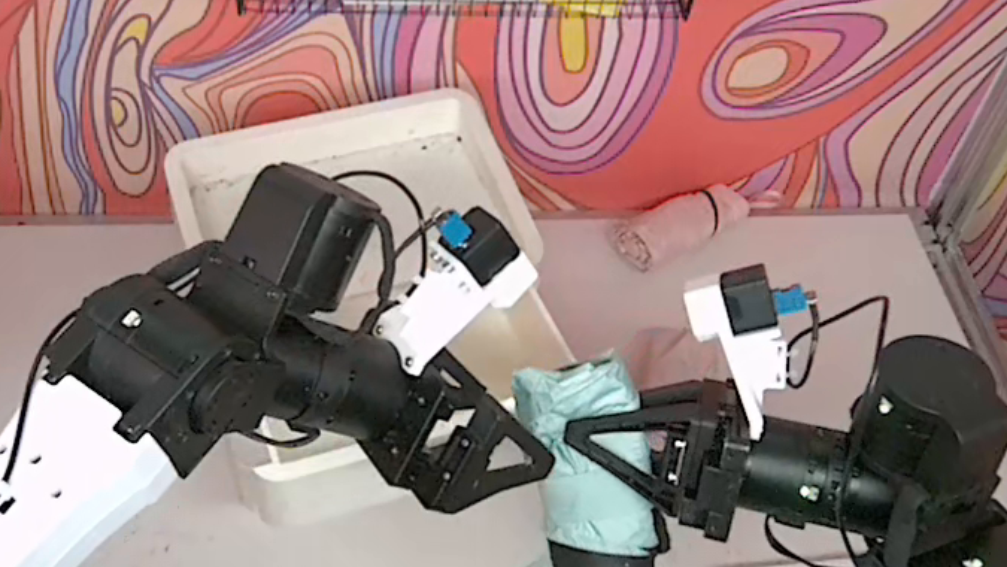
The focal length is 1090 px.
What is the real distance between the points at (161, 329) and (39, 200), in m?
0.818
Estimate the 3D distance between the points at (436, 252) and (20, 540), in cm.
26.5
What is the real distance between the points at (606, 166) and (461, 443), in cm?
73.1
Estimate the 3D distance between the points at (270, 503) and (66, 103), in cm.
57.1
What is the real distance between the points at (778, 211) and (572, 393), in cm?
73.1
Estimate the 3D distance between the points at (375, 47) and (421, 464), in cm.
63.9
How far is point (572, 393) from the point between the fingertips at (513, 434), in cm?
4.6
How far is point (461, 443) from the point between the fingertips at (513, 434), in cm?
9.8
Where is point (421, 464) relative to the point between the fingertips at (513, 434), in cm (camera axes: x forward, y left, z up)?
-8.2, 5.9, -0.7
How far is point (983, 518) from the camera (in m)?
0.600
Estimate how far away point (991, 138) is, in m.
1.163
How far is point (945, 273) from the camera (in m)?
1.210
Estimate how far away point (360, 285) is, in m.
0.562
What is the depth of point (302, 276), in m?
0.531
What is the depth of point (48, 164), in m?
1.210
